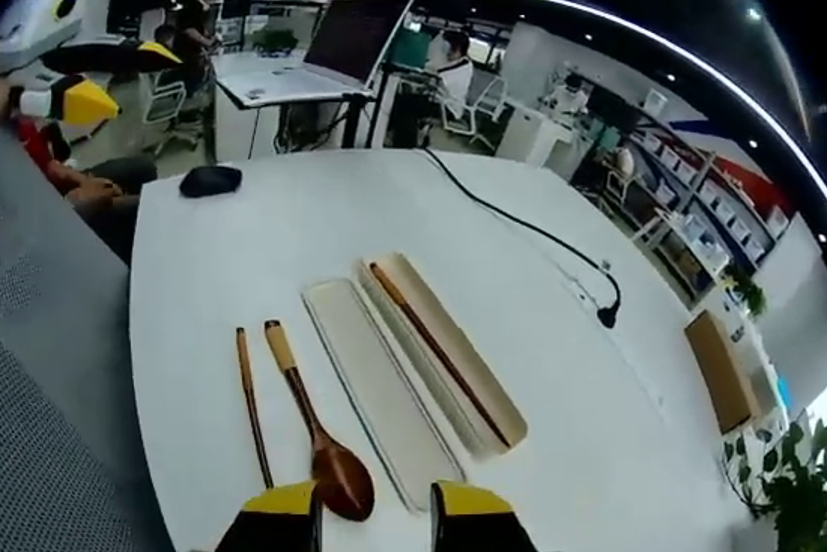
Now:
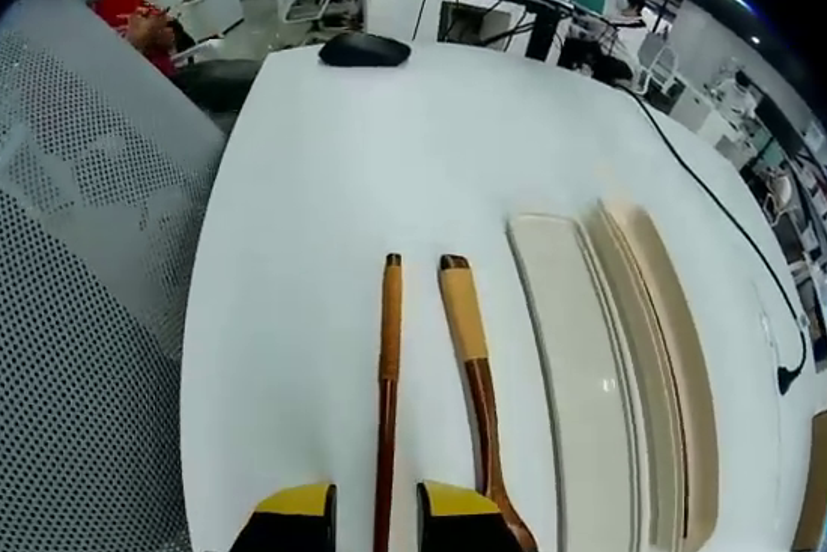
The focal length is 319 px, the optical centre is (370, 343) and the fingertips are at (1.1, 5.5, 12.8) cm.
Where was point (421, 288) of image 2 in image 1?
[257, 342]
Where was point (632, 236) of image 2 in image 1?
[391, 274]
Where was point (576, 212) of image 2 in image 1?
[351, 272]
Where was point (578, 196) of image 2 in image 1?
[353, 259]
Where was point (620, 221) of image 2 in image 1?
[381, 267]
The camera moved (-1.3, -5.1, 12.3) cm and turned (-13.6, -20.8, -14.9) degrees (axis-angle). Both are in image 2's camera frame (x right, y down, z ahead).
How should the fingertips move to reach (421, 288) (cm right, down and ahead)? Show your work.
In image 1: (257, 342)
Lens distortion: small
Without the rotation = (257, 342) rotated by (13.6, 20.8, 14.9) degrees = (388, 253)
Disparity in y = 253 - 288 = -35 px
Pixels from centre = 253 - 343 = -90 px
Depth = (focal length · move down - pixels from centre · move ahead) / disparity = (319 · (-5.1) - (-90) · 12.3) / (-35) = (-1626.9 - (-1107)) / (-35) = -519.9 / (-35) = 14.9 cm
Right of the camera = (x - centre x) · depth / focal length = (421 - 370) · 14.9 / 319 = 2.4 cm
Down from the camera = (y - centre y) · depth / focal length = (288 - 343) · 14.9 / 319 = -2.6 cm
Offset = (right, down, depth) - fingertips = (2.4, -2.6, 14.9) - (1.1, 5.5, 12.8) = (1.3, -8.1, 2.1) cm
Between the fingers? no
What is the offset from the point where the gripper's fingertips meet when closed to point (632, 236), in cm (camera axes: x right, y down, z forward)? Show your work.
In image 1: (391, 274)
Lens distortion: too large to triangulate
Estimated depth ≈ 15.3 cm
Right of the camera ≈ 17.9 cm
Down from the camera ≈ -7.2 cm
Offset = (right, down, depth) - fingertips = (17.9, -7.2, 15.3) - (1.1, 5.5, 12.8) = (16.8, -12.7, 2.5) cm
Between the fingers? no
